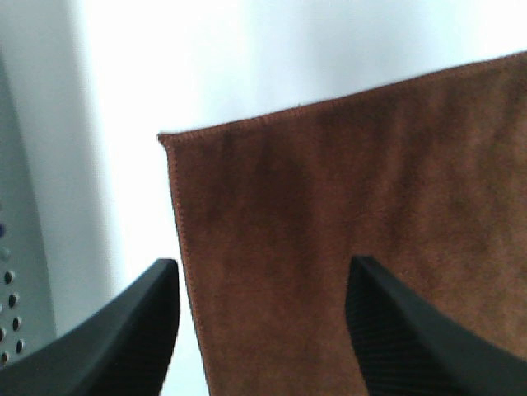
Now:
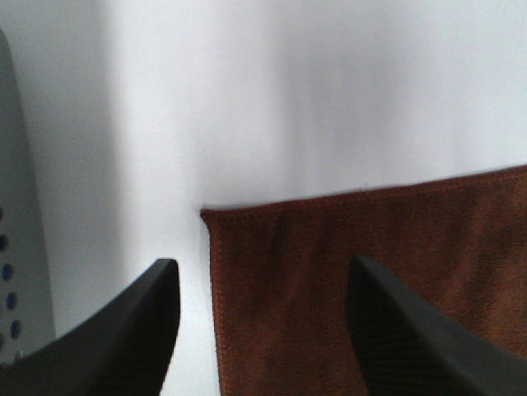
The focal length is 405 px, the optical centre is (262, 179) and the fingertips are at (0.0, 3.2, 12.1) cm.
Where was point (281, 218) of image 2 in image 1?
[227, 136]
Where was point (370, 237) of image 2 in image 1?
[305, 146]
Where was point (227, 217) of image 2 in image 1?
[180, 139]
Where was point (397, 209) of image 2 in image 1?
[327, 119]
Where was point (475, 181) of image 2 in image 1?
[395, 89]
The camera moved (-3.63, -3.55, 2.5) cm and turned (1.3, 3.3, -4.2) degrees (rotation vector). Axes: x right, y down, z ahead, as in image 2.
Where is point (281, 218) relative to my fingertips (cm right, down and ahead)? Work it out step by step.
Match in image 1: (227, 136)
Lens distortion: small
Without the rotation = (227, 136) rotated by (-1.3, -3.3, 4.2) degrees = (206, 142)
Parallax in y = 142 - 218 = -76 px
Pixels from centre = 142 - 179 = -37 px
Depth = (focal length * move down - pixels from centre * move ahead) / parallax = (405 * (-3.55) - (-37) * 2.5) / (-76) = (-1437.75 - (-92.5)) / (-76) = -1345.25 / (-76) = 17.7 cm
Right of the camera = (x - centre x) * depth / focal length = (281 - 262) * 17.7 / 405 = 0.8 cm
Down from the camera = (y - centre y) * depth / focal length = (218 - 179) * 17.7 / 405 = 1.7 cm
Offset = (right, down, depth) - fingertips = (0.8, 1.7, 17.7) - (0.0, 3.2, 12.1) = (0.8, -1.5, 5.6) cm
Would the fingertips close on that exact spot? no
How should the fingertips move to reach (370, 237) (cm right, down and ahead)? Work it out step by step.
Match in image 1: (305, 146)
Lens distortion: small
Without the rotation = (305, 146) rotated by (-1.3, -3.3, 4.2) degrees = (283, 158)
Parallax in x = 283 - 370 = -87 px
Pixels from centre = 283 - 262 = 21 px
Depth = (focal length * move right - pixels from centre * move ahead) / parallax = (405 * (-3.63) - 21 * 2.5) / (-87) = (-1470.15 - 52.5) / (-87) = -1522.65 / (-87) = 17.5 cm
Right of the camera = (x - centre x) * depth / focal length = (370 - 262) * 17.5 / 405 = 4.7 cm
Down from the camera = (y - centre y) * depth / focal length = (237 - 179) * 17.5 / 405 = 2.5 cm
Offset = (right, down, depth) - fingertips = (4.7, 2.5, 17.5) - (0.0, 3.2, 12.1) = (4.7, -0.7, 5.4) cm
Would the fingertips close on that exact spot? no
